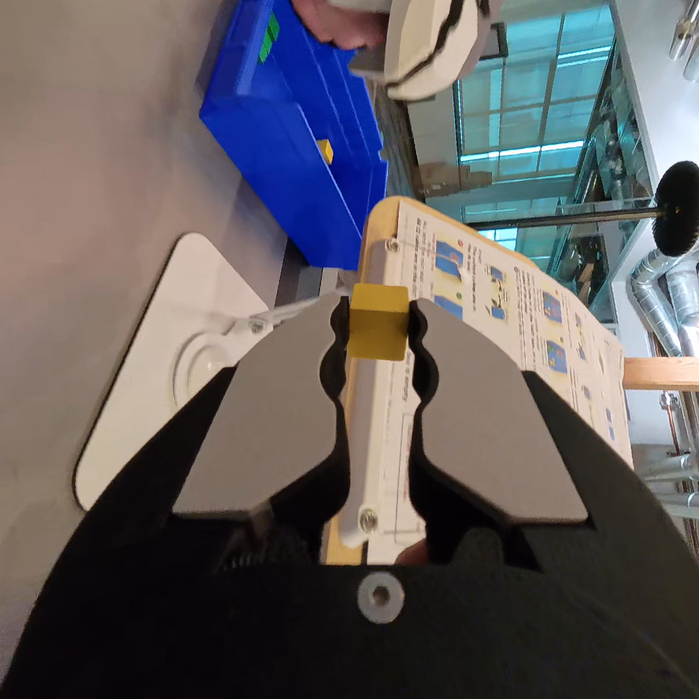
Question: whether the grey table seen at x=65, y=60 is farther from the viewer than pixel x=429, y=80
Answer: yes

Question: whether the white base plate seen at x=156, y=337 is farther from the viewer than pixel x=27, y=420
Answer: yes

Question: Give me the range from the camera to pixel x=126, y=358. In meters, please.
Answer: about 0.286 m

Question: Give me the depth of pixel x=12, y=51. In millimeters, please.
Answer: about 215 mm

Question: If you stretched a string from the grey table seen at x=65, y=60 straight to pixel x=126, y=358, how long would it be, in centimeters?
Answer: about 18.8 cm

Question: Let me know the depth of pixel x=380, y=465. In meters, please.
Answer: about 0.237 m

